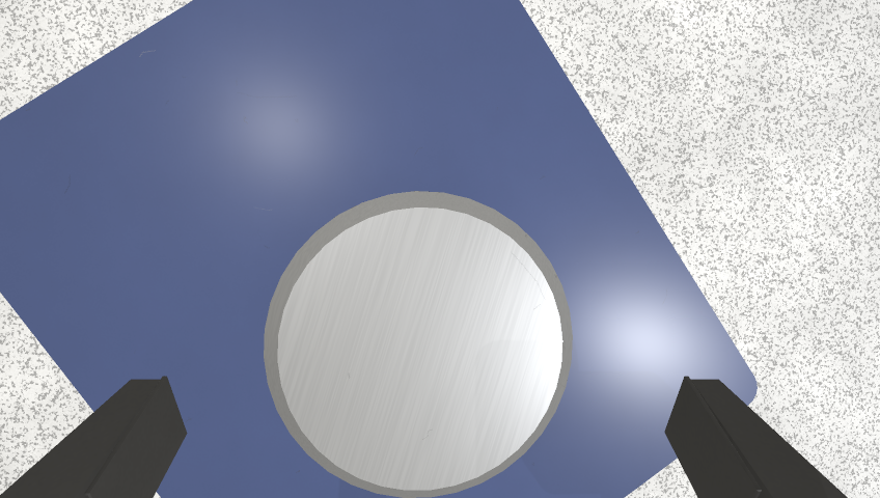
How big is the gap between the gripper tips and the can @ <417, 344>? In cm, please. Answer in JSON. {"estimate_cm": 1.5}
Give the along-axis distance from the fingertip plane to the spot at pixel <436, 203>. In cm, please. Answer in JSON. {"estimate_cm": 3.0}
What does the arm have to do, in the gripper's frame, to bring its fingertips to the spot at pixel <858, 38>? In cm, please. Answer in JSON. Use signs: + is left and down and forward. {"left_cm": -21.3, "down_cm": -5.1, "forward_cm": 18.5}
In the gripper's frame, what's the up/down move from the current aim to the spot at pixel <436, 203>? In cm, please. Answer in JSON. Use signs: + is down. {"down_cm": -3.2}
